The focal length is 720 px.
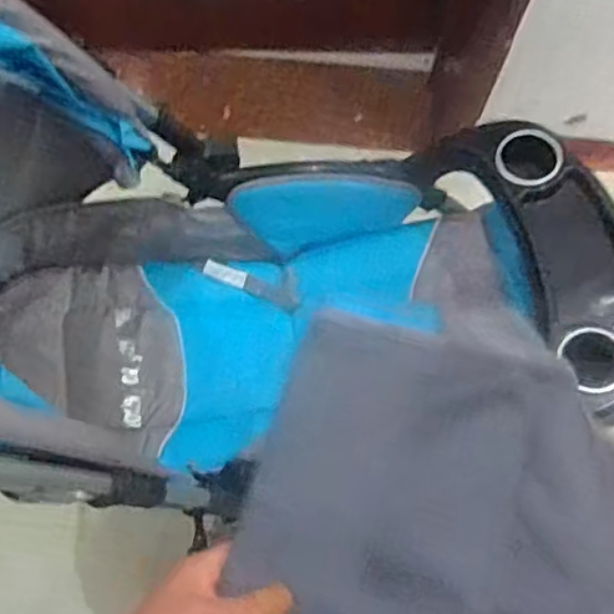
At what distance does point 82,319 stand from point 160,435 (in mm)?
207

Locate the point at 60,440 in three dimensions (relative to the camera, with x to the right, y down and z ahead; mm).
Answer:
(-203, 110, 581)

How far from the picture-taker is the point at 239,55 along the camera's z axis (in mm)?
1804

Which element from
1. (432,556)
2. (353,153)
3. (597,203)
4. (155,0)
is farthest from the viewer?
(155,0)

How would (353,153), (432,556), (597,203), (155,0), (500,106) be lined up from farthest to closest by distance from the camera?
(155,0) > (500,106) > (353,153) > (597,203) > (432,556)

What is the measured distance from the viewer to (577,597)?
1.374ft

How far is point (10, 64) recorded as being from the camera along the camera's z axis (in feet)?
2.410

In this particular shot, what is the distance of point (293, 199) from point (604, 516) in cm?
70.1

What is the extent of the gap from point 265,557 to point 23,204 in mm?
676

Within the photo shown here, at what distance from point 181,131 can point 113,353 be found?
31.2 centimetres

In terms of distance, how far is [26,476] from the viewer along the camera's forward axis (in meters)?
0.580

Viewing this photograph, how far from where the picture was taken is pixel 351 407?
460mm

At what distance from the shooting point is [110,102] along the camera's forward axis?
86.2cm

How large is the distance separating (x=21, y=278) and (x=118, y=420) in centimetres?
24.4

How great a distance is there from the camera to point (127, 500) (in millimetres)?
640

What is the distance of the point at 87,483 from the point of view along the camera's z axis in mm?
614

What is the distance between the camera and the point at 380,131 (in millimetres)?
1849

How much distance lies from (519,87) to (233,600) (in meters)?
1.557

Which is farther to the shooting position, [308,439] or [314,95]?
[314,95]

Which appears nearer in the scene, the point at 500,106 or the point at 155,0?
the point at 500,106

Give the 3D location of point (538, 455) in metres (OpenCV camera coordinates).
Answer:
(0.146, 0.094, 0.448)

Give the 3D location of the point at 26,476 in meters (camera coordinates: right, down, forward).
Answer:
(-0.232, 0.140, 0.580)

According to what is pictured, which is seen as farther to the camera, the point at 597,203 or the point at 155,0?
the point at 155,0
